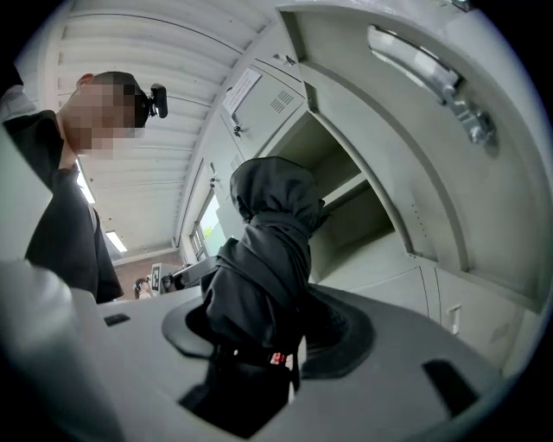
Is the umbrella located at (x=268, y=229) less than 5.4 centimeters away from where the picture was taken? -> No
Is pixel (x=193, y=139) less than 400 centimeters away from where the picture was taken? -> Yes
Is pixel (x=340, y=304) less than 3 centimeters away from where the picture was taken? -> No
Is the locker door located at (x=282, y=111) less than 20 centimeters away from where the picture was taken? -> No
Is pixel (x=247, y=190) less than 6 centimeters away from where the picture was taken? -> No
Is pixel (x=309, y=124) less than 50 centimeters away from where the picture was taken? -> Yes
